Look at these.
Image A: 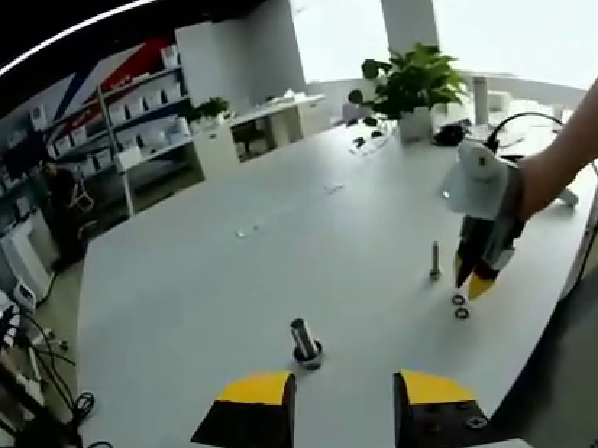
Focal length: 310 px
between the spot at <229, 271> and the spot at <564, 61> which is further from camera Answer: spot at <564, 61>
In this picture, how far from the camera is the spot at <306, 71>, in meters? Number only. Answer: 4.29
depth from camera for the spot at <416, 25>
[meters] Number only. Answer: 2.27
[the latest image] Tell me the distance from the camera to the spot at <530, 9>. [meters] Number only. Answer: 1.39
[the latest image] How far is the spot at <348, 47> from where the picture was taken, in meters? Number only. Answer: 3.41
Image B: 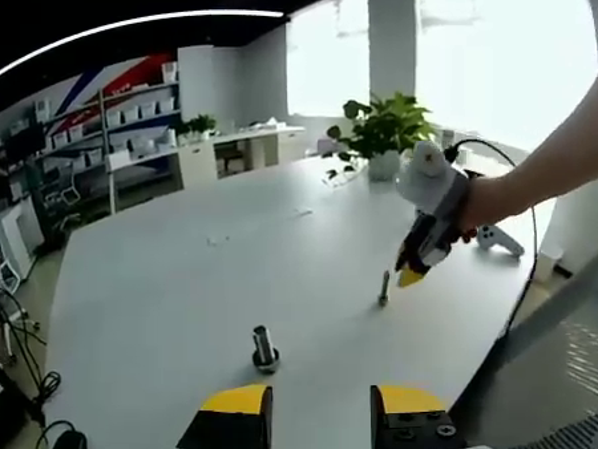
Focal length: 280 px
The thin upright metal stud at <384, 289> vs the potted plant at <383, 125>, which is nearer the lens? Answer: thin upright metal stud
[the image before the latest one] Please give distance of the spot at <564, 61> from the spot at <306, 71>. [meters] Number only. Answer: 3.59
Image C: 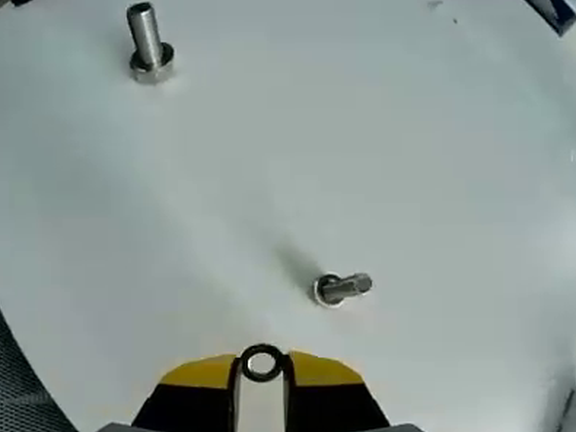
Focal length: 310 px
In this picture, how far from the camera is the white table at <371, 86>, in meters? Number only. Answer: 0.24
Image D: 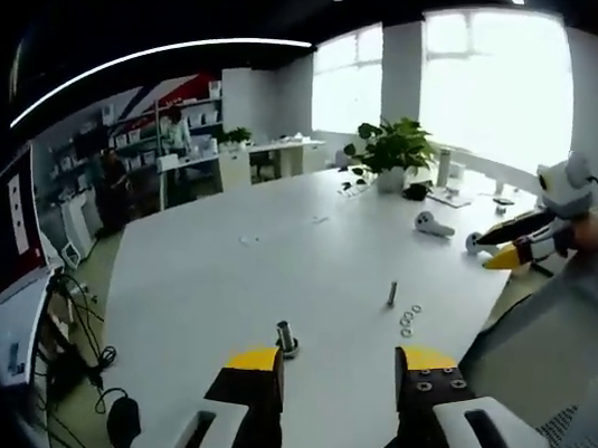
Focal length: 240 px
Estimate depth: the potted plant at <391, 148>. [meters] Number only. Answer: 0.95
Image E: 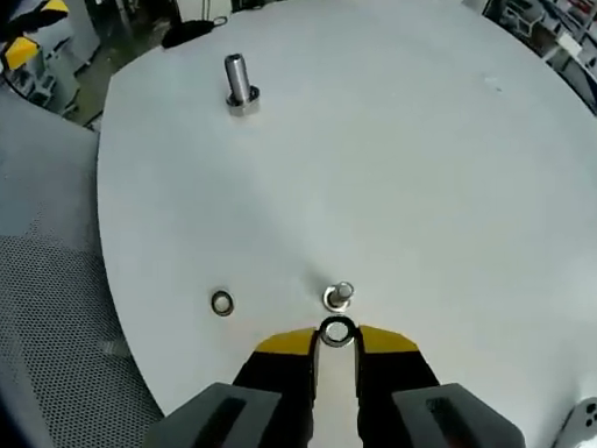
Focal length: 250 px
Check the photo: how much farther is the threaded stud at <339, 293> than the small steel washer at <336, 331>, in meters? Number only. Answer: 0.04
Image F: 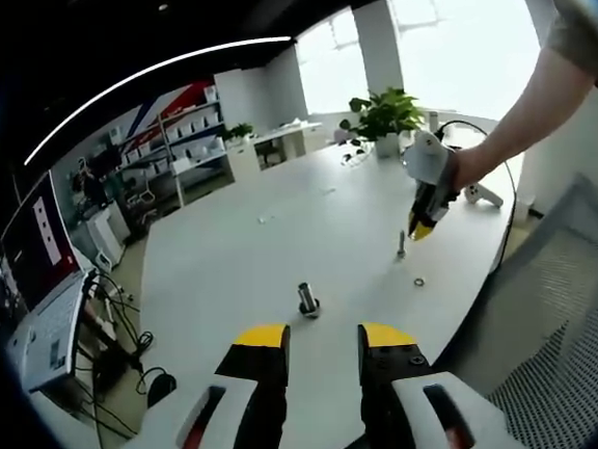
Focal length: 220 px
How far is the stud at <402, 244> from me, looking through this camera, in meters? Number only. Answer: 0.39
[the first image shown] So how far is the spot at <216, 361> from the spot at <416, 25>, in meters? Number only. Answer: 3.01
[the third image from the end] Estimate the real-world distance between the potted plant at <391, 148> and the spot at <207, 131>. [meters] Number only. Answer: 4.89
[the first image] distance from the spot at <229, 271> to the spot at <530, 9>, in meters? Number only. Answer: 2.66
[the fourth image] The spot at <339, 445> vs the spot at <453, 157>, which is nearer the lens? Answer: spot at <339, 445>
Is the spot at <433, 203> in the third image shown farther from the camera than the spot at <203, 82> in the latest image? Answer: No
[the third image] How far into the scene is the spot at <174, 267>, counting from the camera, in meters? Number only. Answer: 0.17
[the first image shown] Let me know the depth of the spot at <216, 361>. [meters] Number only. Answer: 0.38
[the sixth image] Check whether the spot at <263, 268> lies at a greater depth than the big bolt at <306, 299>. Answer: Yes
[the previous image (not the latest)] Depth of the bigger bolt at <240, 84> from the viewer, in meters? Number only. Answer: 0.21
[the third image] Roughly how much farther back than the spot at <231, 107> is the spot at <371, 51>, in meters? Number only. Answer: 0.05
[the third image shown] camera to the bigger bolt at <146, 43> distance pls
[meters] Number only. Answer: 0.18
